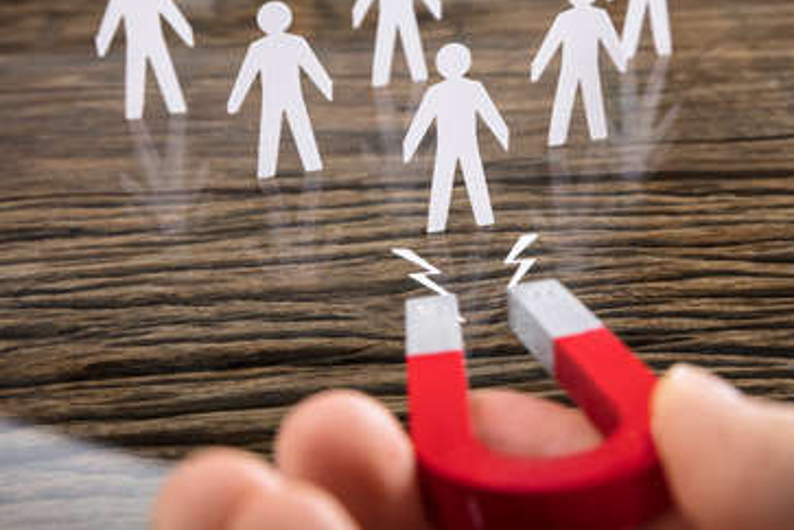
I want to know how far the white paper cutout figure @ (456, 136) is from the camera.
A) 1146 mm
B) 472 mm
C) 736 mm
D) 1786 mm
B) 472 mm
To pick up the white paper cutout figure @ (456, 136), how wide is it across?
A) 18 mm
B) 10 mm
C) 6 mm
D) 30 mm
D) 30 mm
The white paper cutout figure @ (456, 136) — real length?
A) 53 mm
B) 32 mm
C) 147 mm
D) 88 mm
A) 53 mm
